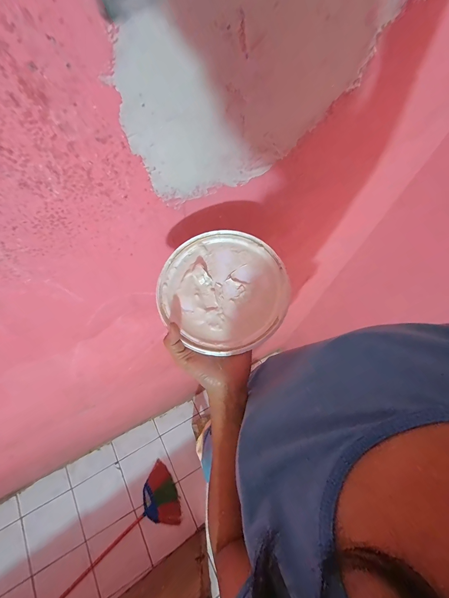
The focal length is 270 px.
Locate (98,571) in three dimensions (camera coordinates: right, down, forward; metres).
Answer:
(-0.777, 1.678, 1.652)

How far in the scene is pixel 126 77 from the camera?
269 mm

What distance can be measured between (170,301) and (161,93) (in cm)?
24.4

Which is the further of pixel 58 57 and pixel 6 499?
pixel 6 499

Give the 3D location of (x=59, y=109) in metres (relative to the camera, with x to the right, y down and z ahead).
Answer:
(-0.163, -0.187, 0.265)

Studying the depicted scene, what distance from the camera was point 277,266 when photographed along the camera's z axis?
375mm

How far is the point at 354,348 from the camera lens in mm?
260

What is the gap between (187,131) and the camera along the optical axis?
35.0 centimetres

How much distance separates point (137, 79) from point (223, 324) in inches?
11.22

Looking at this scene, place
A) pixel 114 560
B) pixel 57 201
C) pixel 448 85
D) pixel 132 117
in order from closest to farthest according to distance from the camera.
pixel 132 117, pixel 57 201, pixel 448 85, pixel 114 560

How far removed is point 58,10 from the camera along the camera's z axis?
0.21m

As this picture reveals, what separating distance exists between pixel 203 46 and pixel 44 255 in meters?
0.34

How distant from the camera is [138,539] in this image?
5.708 ft

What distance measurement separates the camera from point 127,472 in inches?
75.44

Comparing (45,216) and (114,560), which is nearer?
(45,216)

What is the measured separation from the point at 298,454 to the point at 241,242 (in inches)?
10.86

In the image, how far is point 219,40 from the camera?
28.3 cm

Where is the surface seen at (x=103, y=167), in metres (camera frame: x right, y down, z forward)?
(-0.149, -0.163, 0.333)

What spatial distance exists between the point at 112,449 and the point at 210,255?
211.5 cm

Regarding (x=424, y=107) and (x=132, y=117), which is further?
(x=424, y=107)

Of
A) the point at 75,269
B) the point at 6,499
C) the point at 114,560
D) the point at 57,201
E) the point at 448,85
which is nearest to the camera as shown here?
the point at 57,201

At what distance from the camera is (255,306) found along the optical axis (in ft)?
1.19

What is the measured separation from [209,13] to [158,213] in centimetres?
24.2
